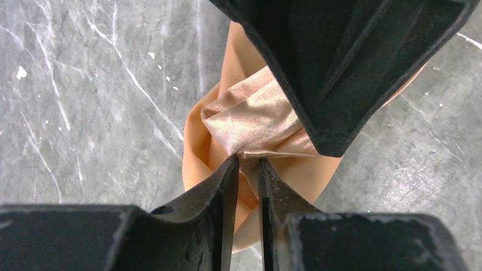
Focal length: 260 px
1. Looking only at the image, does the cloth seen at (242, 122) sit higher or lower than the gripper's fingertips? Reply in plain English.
In the image, the cloth seen at (242, 122) appears higher than the gripper's fingertips.
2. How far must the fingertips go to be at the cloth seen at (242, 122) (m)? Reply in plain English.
Right now, the cloth seen at (242, 122) is 0.028 m from the gripper tips.
